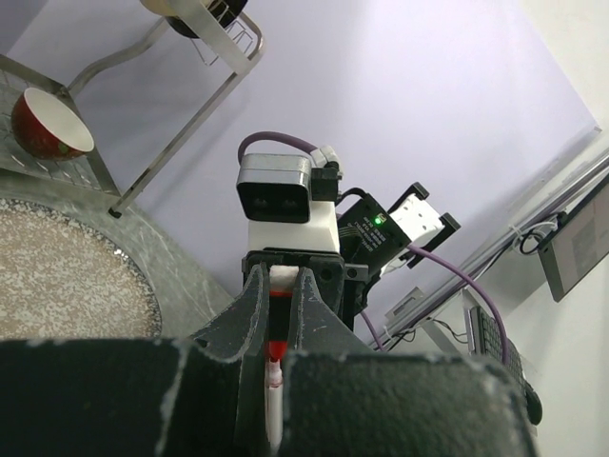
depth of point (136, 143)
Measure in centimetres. approximately 79.6 cm
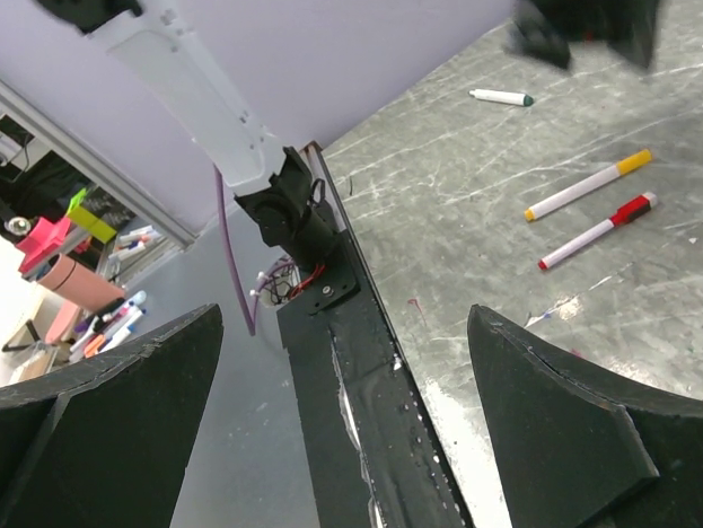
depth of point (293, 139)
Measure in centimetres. approximately 79.9 cm
